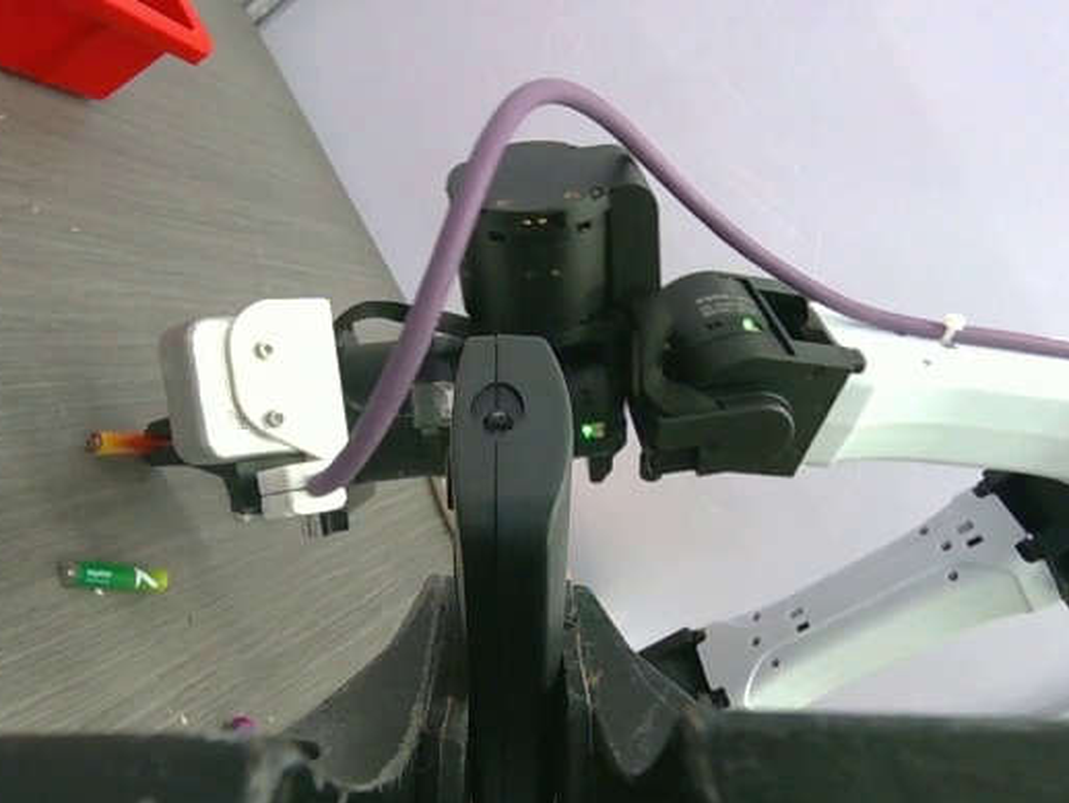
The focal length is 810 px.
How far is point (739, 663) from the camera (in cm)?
48.5
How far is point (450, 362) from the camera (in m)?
0.312
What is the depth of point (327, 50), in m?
0.822
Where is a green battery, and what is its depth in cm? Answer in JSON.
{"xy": [106, 576], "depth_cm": 31.2}
